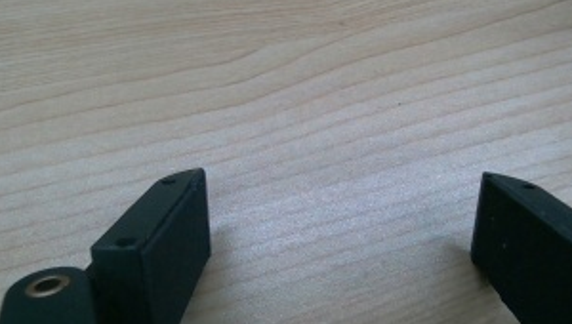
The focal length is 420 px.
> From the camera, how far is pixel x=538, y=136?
4.9 inches
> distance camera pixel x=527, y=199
2.9 inches
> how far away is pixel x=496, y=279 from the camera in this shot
3.3 inches
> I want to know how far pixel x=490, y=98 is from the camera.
5.2 inches
